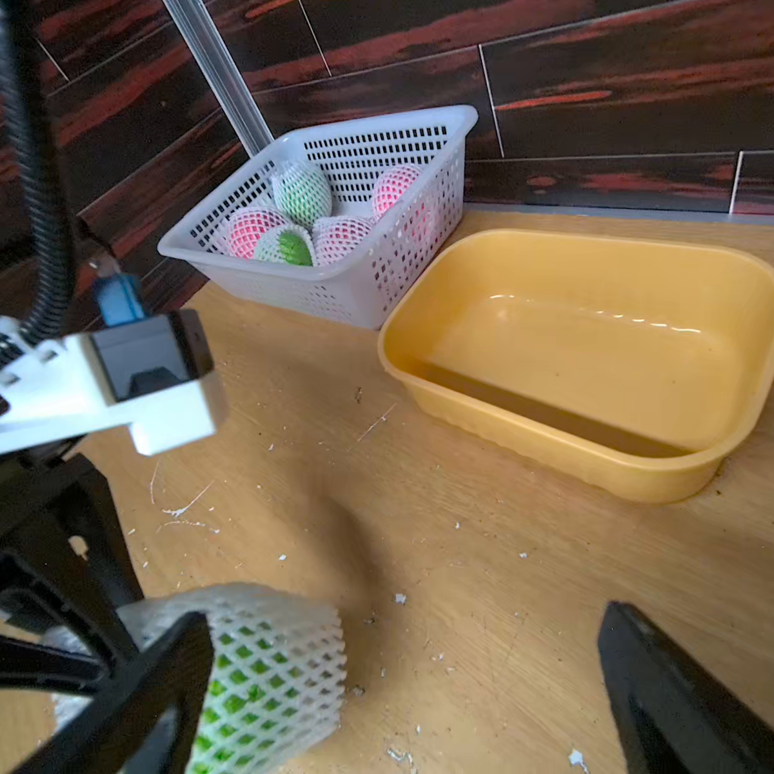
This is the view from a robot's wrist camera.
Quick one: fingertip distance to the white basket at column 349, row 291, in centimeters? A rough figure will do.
Around 32 centimeters to the white basket at column 349, row 291.
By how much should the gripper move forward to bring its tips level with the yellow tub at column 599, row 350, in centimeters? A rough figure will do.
About 25 centimeters, forward only.
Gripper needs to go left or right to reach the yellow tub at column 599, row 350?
From what I can see, right.
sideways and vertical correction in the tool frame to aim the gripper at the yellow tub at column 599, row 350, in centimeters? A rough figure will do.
It's 15 centimeters right and 4 centimeters down.
